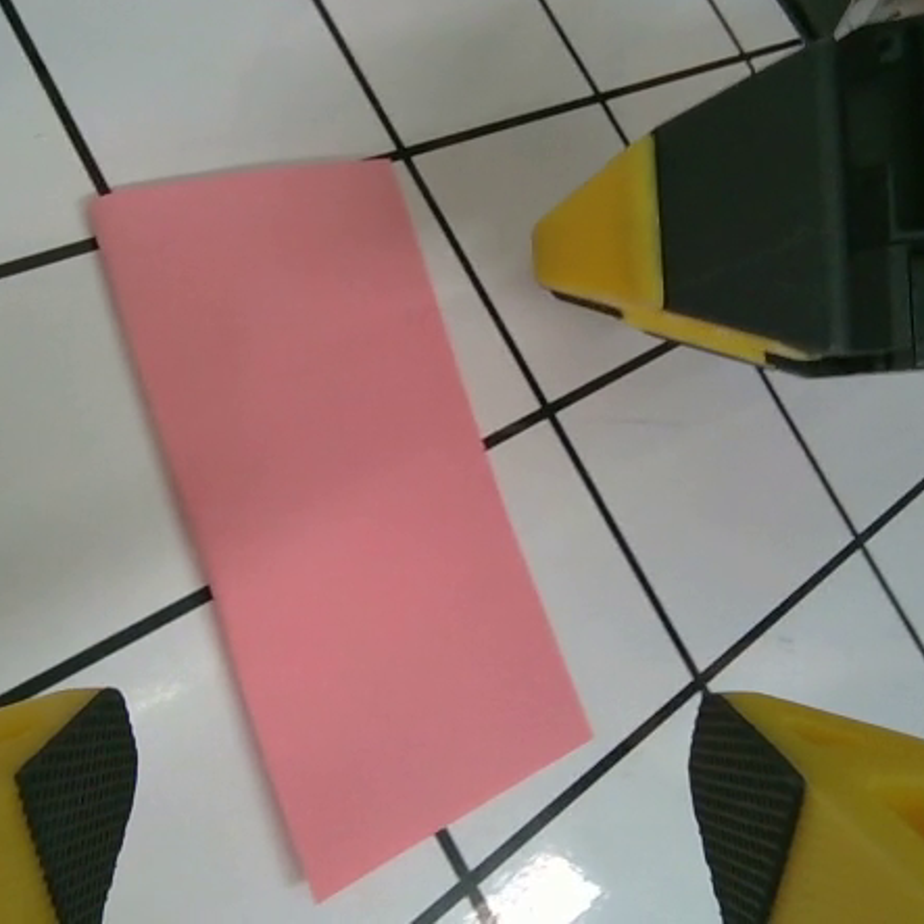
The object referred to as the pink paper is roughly 19.7 cm long.
